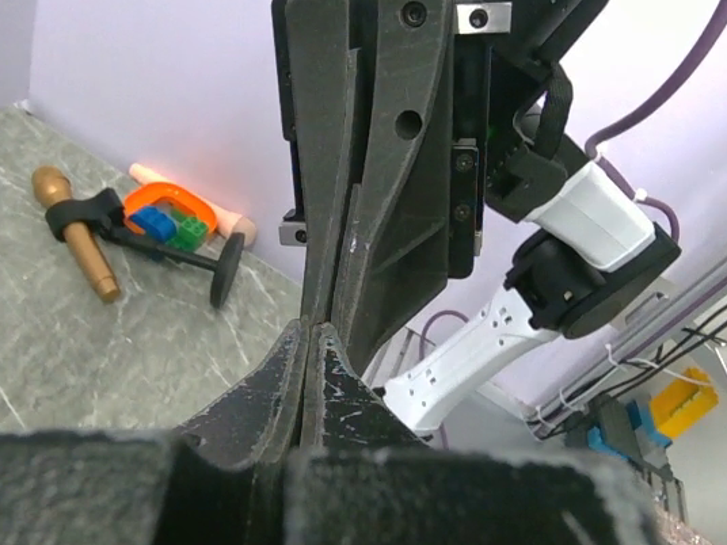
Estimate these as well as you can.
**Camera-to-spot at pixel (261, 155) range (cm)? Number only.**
87.6

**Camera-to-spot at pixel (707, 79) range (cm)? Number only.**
68.6

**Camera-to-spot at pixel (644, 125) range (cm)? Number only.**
73.0

